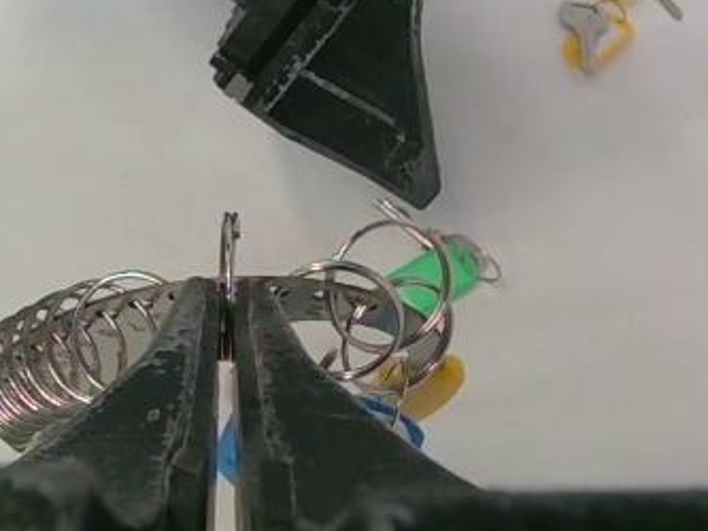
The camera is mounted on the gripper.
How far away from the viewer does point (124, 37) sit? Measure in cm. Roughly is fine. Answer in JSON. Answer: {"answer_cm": 40}
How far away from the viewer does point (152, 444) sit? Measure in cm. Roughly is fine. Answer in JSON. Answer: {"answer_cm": 8}
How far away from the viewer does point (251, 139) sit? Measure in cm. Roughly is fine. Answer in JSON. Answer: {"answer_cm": 40}
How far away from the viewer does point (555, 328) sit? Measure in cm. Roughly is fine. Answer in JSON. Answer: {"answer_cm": 40}
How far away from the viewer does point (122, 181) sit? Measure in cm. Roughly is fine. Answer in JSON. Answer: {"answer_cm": 37}
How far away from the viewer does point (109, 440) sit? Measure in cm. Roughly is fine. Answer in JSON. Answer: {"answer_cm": 8}
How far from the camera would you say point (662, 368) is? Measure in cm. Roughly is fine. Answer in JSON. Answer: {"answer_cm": 40}
